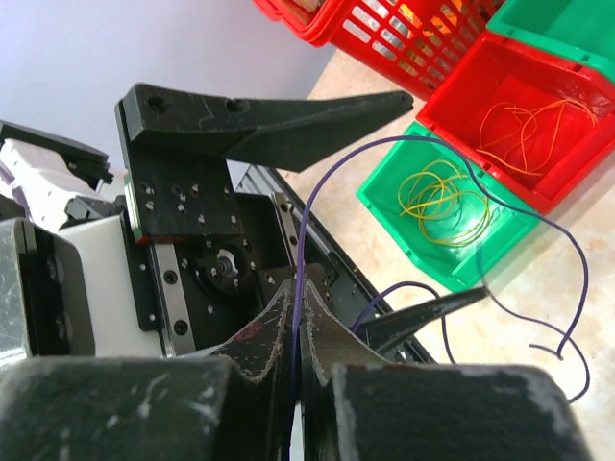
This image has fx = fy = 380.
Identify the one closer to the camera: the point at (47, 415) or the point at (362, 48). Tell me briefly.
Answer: the point at (47, 415)
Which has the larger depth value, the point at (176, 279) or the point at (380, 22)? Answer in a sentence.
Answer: That's the point at (380, 22).
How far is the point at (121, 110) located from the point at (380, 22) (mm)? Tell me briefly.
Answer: Best guess: 356 mm.
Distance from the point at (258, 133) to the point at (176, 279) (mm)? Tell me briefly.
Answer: About 71 mm.
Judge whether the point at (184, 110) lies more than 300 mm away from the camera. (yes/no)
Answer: No.
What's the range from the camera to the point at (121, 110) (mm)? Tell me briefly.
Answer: Somewhere near 151 mm.
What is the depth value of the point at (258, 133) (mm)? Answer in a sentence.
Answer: I'd say 165 mm.
